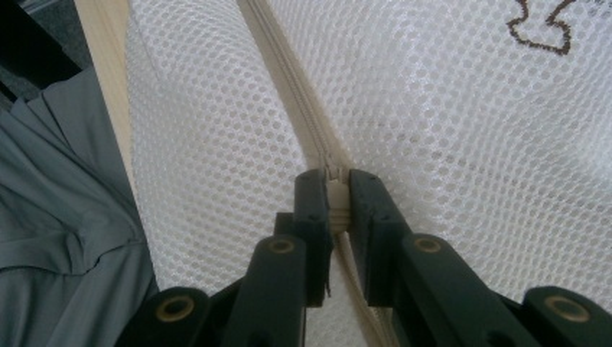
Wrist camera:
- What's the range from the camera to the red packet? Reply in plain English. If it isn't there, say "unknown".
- unknown
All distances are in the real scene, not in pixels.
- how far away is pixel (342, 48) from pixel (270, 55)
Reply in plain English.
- Around 1.1 inches.
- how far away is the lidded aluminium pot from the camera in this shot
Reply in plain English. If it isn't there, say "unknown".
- unknown
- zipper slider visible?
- yes
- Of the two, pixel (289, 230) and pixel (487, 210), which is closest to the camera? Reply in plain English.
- Pixel (289, 230) is in front.
